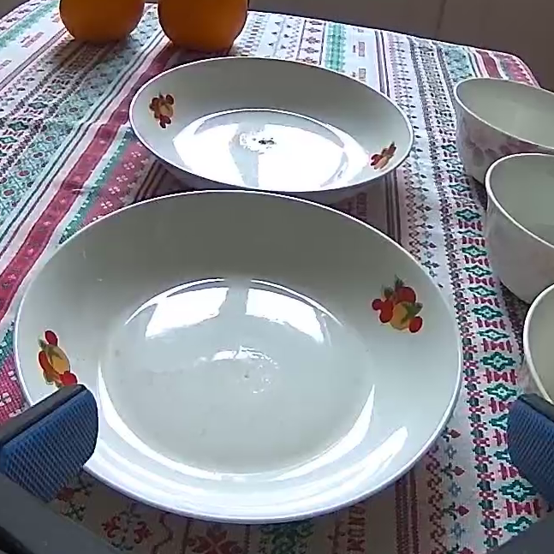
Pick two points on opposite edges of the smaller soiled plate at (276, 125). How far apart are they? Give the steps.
Real span ~ 17.8 cm
Edges: (130, 111), (412, 142)
Span in pixels = sqrt((412 - 130)**2 + (142 - 111)**2) = 284 px
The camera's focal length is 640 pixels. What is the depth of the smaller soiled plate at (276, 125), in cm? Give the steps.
Distance from the camera = focal length * real span / span in pixels = 640 * 17.8 / 284 = 40.1 cm
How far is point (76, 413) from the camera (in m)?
0.12
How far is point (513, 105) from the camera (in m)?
0.45
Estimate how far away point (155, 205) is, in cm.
30.6
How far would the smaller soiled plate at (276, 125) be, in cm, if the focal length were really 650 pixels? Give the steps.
Distance from the camera = focal length * real span / span in pixels = 650 * 17.8 / 284 = 40.7 cm
